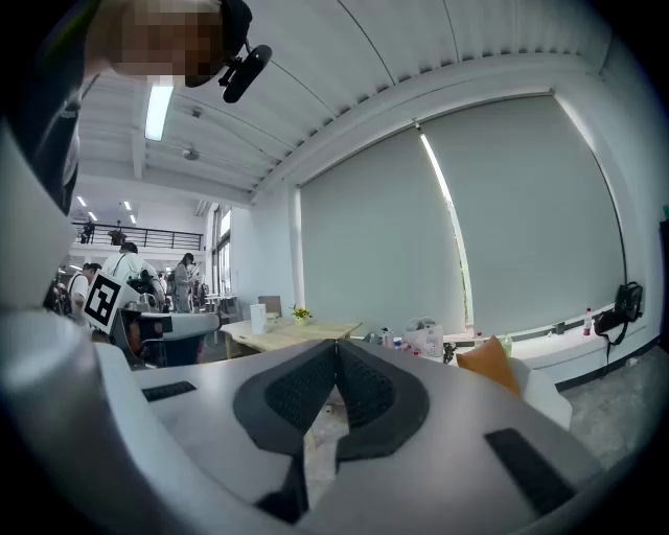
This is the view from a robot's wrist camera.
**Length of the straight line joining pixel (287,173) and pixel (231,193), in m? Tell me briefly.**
Straight-line distance, pixel (287,173) to pixel (231,193): 1.31 metres.

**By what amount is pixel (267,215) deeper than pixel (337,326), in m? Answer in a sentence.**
Taking pixel (337,326) as the reference, pixel (267,215) is farther away by 1.20 metres.

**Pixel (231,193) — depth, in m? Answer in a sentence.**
The estimated depth of pixel (231,193) from the camera is 2.54 metres.

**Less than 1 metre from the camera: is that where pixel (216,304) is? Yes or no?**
No

